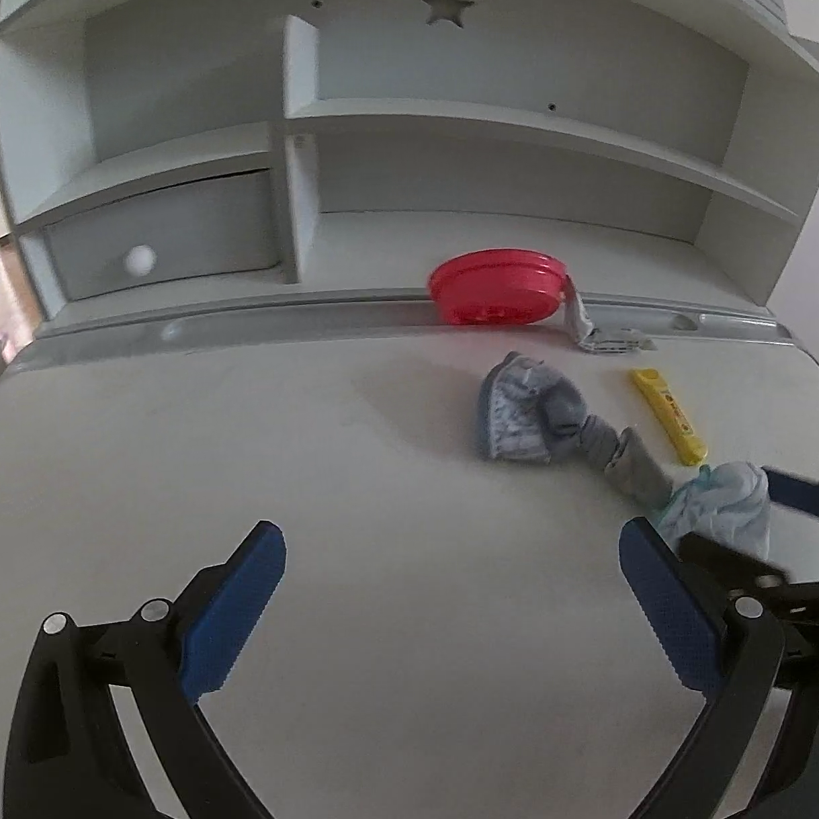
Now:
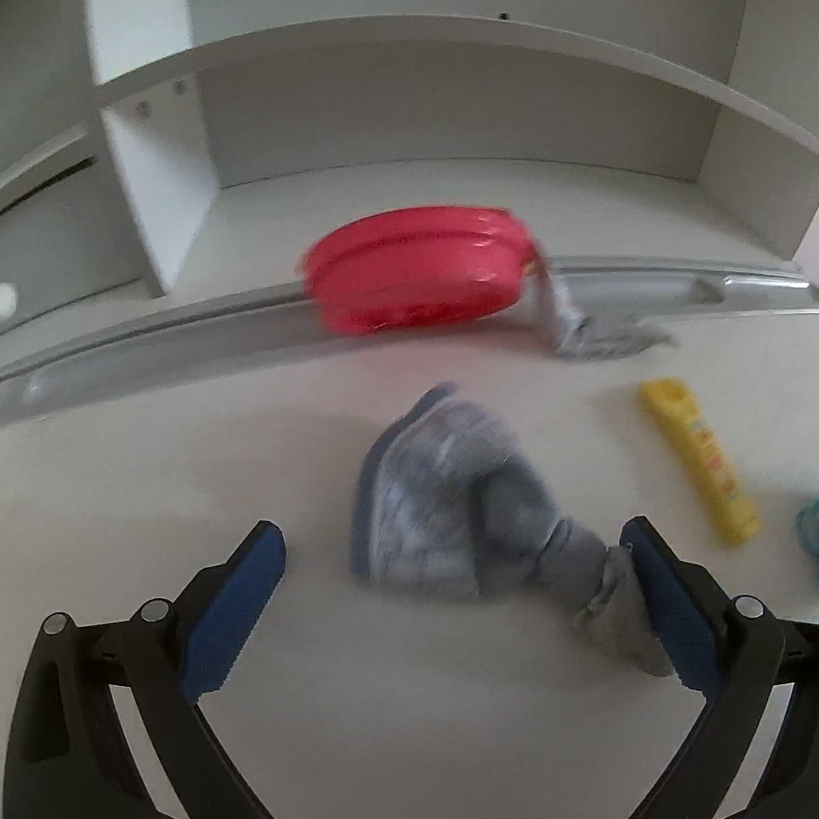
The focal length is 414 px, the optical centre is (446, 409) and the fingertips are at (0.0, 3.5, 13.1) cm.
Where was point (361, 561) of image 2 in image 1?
[484, 436]
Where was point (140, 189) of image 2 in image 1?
[296, 201]
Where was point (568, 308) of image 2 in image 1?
[585, 318]
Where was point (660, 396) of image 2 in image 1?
[642, 376]
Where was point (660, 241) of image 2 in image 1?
[655, 286]
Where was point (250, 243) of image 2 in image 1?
[357, 256]
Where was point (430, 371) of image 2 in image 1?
[502, 347]
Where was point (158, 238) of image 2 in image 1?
[300, 240]
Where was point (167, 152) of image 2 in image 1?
[305, 178]
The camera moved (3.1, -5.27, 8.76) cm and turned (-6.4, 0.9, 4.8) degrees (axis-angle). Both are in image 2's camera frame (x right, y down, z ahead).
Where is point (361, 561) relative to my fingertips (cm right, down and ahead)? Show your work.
In image 1: (484, 436)
Lens distortion: small
Corrected for the turn = (484, 436) rotated by (6.4, -0.9, -4.8) degrees = (478, 387)
Disparity in y = 387 − 561 = -174 px
Pixels from centre = 387 − 409 = -22 px
Depth = (focal length × move down − pixels from centre × move ahead) / disparity = (414 × (-5.27) − (-22) × 8.76) / (-174) = (-2181.78 − (-192.72)) / (-174) = -1989.06 / (-174) = 11.4 cm
Right of the camera ≈ -2.5 cm
Down from the camera ≈ 4.5 cm
Offset = (right, down, depth) − fingertips = (-2.5, 4.5, 11.4) − (0.0, 3.5, 13.1) = (-2.5, 1.0, -1.7) cm
Between the fingers? maybe
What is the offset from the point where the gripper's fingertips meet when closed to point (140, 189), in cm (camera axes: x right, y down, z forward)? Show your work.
In image 1: (296, 201)
Lens distortion: too large to triangulate
Depth ≈ 14.3 cm
Right of the camera ≈ -15.4 cm
Down from the camera ≈ -11.0 cm
Offset = (right, down, depth) − fingertips = (-15.4, -11.0, 14.3) − (0.0, 3.5, 13.1) = (-15.4, -14.5, 1.2) cm
Between the fingers? no
